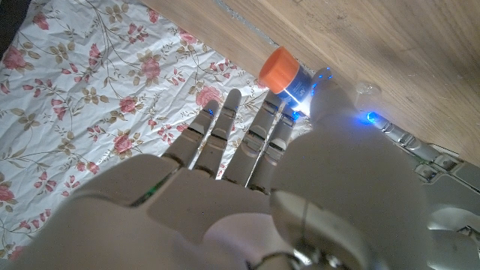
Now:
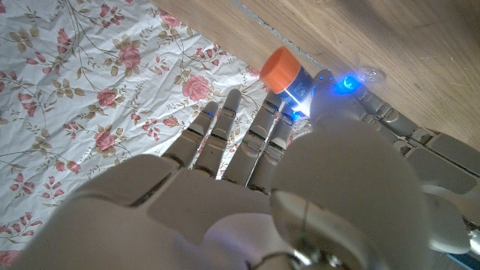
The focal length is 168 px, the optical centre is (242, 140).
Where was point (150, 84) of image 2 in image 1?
[167, 93]
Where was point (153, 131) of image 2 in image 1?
[167, 136]
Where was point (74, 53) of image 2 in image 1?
[103, 65]
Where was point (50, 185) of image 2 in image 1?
[70, 184]
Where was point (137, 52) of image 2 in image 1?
[157, 64]
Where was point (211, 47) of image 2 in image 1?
[223, 62]
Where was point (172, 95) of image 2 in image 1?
[186, 104]
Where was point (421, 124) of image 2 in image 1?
[417, 134]
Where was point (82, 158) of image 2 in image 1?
[100, 159]
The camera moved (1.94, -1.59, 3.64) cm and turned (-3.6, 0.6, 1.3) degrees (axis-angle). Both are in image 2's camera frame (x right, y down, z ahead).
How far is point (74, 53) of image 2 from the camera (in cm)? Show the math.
Match in image 1: (103, 65)
Lens distortion: small, but non-square pixels can throw off triangulation
Depth ≈ 43.4 cm
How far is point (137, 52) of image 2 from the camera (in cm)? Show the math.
Match in image 1: (157, 64)
Lens distortion: small, but non-square pixels can throw off triangulation
Depth ≈ 47.2 cm
